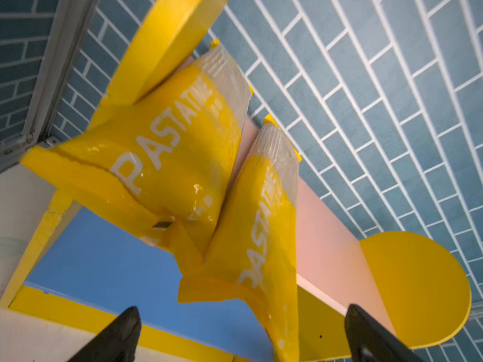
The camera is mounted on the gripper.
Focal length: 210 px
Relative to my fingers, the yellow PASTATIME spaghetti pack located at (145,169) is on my left.
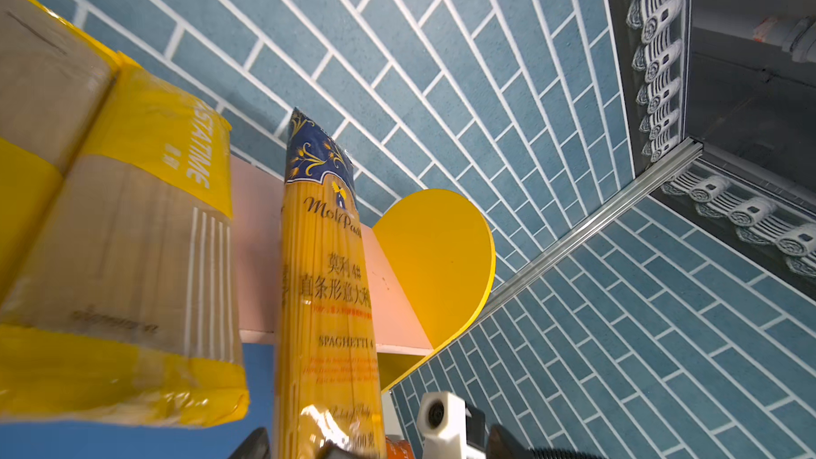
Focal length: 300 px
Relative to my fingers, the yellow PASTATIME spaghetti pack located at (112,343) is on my left.
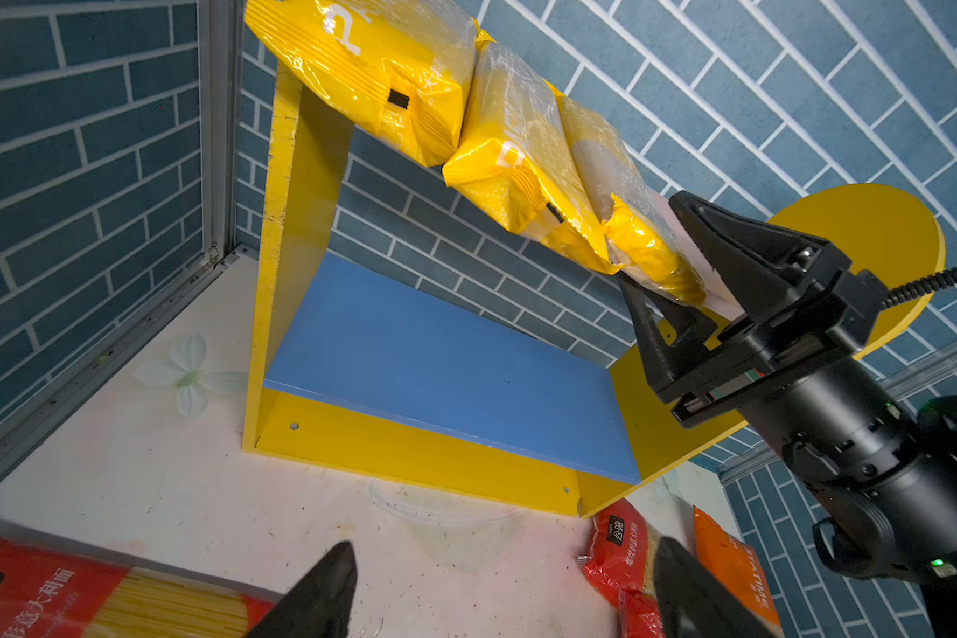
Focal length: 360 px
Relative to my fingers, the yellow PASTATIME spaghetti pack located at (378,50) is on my left.
